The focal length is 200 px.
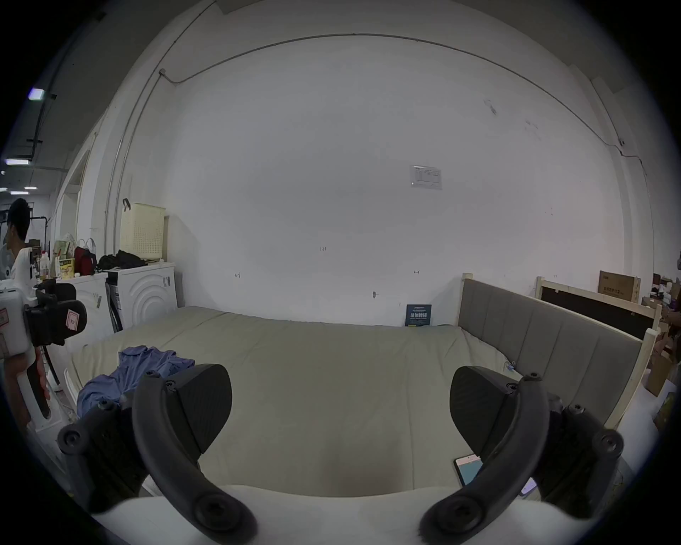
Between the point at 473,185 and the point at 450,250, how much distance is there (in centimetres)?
52.1

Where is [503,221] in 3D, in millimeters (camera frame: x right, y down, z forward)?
(1193, -376, 1133)

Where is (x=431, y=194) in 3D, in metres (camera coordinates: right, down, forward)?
(0.601, -0.518, 1.181)

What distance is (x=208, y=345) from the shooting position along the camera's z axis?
78.3 cm

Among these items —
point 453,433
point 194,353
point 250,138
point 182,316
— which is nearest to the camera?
point 453,433

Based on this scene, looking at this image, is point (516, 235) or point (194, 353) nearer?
point (194, 353)

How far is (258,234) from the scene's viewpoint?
1306mm

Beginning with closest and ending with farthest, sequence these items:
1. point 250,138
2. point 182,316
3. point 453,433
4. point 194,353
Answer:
1. point 453,433
2. point 194,353
3. point 182,316
4. point 250,138

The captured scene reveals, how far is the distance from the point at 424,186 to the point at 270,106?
1.359 meters

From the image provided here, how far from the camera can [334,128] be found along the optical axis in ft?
3.891

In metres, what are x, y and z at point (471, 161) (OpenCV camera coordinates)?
(0.948, -0.803, 1.116)

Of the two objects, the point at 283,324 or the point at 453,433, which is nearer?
the point at 453,433

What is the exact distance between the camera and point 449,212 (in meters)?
1.180

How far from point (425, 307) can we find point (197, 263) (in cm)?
176.5

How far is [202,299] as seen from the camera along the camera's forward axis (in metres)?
1.402

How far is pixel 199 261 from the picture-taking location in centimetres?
137.4

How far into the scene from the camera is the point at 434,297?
1246 mm

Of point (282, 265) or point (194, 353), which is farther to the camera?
point (282, 265)

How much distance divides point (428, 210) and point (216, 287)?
5.343 ft

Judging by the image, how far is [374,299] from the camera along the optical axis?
4.205 ft

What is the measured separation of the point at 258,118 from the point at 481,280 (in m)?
2.094

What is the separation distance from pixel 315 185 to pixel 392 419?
4.257ft

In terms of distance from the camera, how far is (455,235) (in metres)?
1.190
